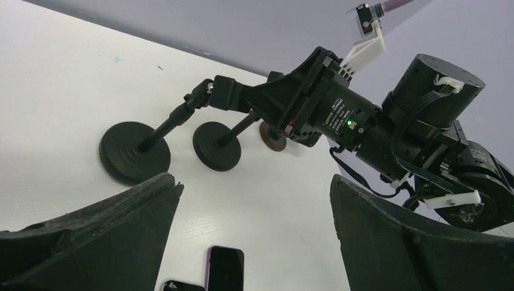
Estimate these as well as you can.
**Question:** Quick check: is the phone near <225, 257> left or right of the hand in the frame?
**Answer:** Left.

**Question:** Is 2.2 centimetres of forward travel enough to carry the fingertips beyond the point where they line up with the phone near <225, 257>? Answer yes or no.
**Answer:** No.

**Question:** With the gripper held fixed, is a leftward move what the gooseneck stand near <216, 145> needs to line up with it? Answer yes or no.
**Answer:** No.

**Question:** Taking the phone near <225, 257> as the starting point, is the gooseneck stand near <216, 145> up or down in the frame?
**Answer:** Up.

